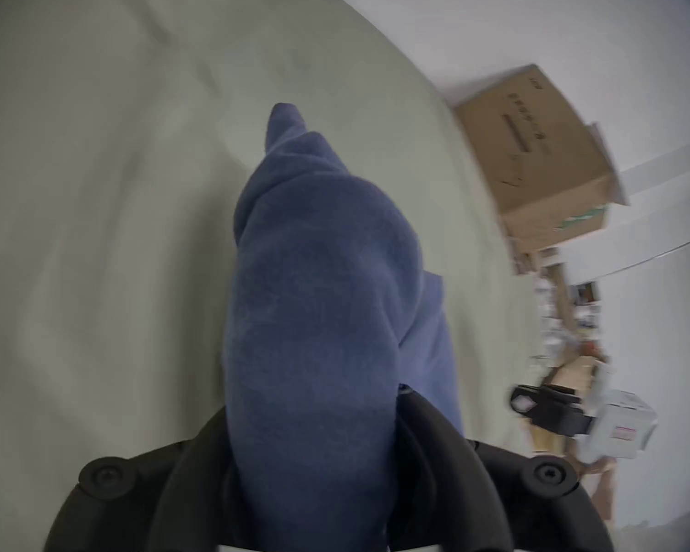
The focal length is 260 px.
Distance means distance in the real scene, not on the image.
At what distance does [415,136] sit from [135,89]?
0.412 m

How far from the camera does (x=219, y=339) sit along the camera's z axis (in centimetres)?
11.2

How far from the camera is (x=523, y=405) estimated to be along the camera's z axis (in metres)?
0.274

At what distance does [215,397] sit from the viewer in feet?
0.337

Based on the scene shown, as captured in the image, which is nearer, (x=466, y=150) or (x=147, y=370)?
(x=147, y=370)

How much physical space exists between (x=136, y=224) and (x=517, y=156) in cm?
110.8

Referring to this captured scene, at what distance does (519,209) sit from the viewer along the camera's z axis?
0.776 m

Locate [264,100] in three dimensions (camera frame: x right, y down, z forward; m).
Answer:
(-0.063, -0.140, 0.170)

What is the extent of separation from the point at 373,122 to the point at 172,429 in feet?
1.167

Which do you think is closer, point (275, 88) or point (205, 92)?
point (205, 92)

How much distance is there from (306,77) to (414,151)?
208 mm

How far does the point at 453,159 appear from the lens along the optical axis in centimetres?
55.7

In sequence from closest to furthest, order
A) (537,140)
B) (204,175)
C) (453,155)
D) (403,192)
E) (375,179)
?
(204,175), (375,179), (403,192), (453,155), (537,140)

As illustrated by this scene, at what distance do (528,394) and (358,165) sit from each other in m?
0.358

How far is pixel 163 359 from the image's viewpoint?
0.091 meters

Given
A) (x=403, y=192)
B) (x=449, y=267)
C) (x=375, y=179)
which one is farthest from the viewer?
(x=449, y=267)

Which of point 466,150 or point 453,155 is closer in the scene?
point 453,155

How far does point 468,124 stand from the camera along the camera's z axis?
0.950 m

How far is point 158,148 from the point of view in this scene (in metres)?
0.106

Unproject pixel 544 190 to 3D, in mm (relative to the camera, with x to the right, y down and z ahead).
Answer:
(698, -290, 708)

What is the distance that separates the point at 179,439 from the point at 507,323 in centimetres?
60.0

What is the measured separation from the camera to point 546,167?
0.698 metres

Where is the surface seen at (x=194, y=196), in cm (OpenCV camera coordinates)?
(-7.9, -4.2, 11.8)
